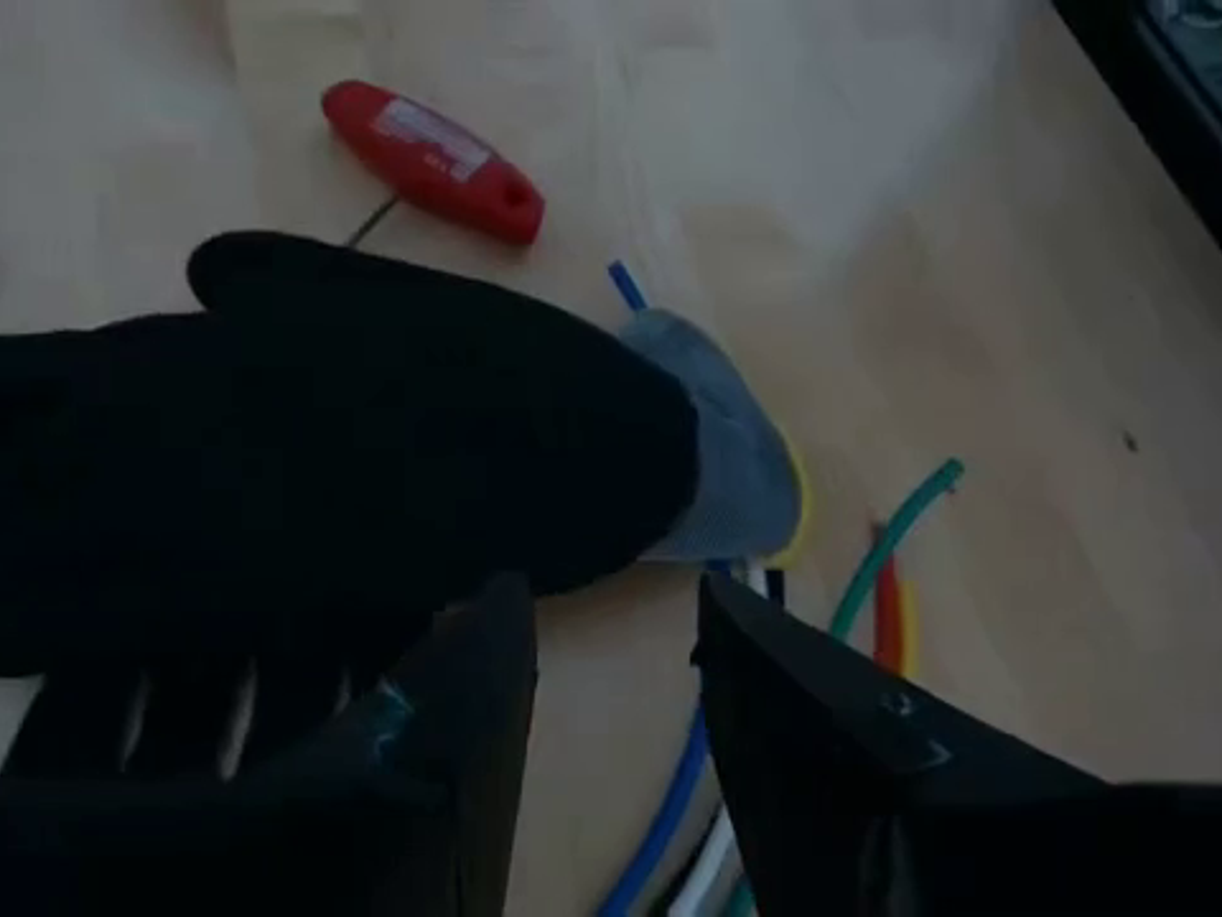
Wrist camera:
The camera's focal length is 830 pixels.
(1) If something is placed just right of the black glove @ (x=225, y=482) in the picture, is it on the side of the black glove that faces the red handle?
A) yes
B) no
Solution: A
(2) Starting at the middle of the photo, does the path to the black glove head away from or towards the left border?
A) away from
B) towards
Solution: B
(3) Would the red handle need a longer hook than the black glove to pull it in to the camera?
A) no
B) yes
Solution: B
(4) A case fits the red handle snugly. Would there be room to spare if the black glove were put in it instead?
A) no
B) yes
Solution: A
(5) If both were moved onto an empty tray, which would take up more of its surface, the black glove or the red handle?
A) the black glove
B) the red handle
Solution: A
